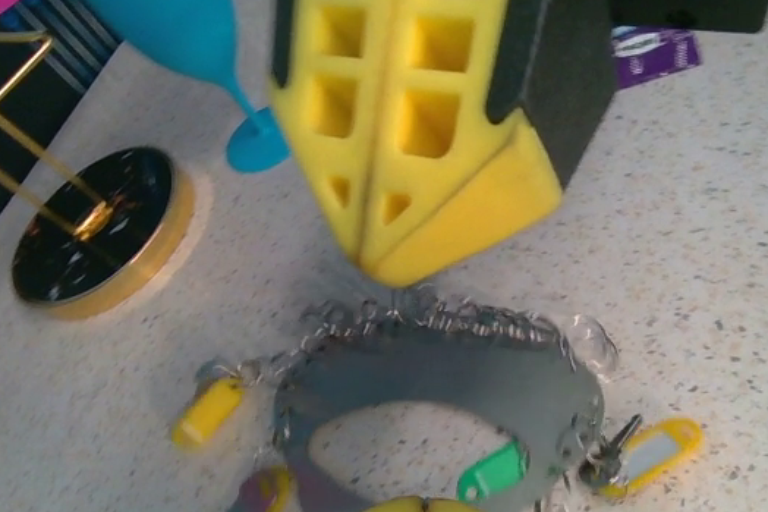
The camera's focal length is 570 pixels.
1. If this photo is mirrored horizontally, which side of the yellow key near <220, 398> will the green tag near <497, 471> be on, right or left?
Left
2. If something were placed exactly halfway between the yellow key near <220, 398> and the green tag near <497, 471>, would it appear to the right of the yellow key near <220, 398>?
Yes
